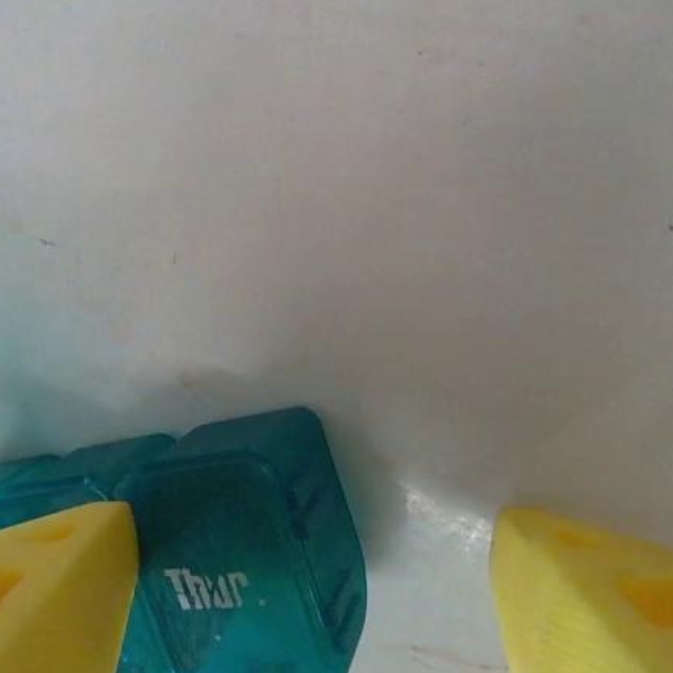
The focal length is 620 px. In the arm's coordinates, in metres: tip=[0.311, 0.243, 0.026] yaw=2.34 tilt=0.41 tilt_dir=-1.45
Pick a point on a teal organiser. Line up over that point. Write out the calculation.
Teal organiser: pixel (252, 587)
Going straight down, the gripper lands at: (314, 533)
Error right in the picture ≈ -0.007 m
Error up in the picture ≈ -0.004 m
Picture right, in the arm's axes = (cos(yaw), sin(yaw)) = (cos(2.34), sin(2.34)) = (-0.696, 0.718)
Picture up, in the arm's axes = (-sin(yaw), cos(yaw)) = (-0.718, -0.696)
Move = error right · picture right + error up · picture up = -0.007 · (-0.696, 0.718) + (-0.004) · (-0.718, -0.696) = (0.008, -0.002) m
Target = tip + move = (0.311, 0.243) + (0.008, -0.002) = (0.319, 0.241) m
Length of the move = √(0.008² + (-0.002)²) = 0.008 m
Lined up to begin with (within 0.02 m)? 0.008 < 0.02, so yes
